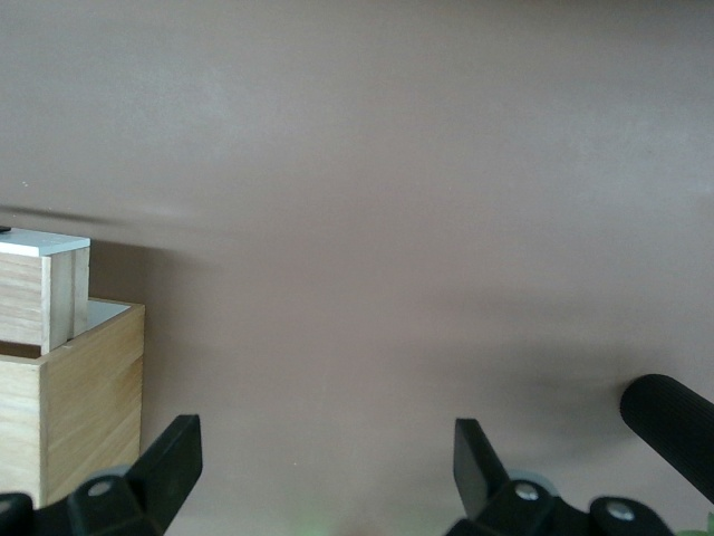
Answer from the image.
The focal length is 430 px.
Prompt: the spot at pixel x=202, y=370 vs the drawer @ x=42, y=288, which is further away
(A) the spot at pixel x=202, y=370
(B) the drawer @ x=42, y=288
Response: A

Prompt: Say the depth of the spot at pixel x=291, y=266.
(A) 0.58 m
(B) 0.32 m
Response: A

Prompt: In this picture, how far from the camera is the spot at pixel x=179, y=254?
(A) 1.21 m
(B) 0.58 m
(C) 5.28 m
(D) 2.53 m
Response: B

